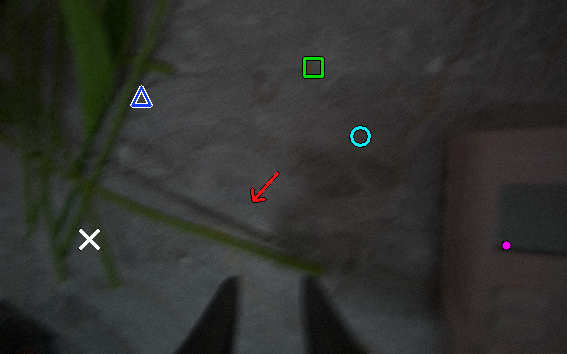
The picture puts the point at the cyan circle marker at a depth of 10 cm.
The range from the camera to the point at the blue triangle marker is 15 cm.
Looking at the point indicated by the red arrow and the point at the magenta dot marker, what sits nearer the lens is the point at the magenta dot marker.
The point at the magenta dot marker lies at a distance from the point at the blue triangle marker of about 21 cm.
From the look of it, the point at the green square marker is 10 cm from the camera.
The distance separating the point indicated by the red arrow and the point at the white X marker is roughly 20 cm.
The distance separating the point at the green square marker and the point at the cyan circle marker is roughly 4 cm.
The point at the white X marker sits 21 cm from the camera.
